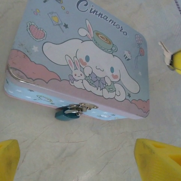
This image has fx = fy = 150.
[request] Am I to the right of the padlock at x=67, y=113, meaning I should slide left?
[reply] Yes
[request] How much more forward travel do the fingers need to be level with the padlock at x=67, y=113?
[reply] 8.1 centimetres
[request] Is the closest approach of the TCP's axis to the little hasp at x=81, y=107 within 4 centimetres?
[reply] Yes
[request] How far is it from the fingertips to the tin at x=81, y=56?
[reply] 9.4 centimetres
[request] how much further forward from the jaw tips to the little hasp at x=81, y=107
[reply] 7.2 centimetres
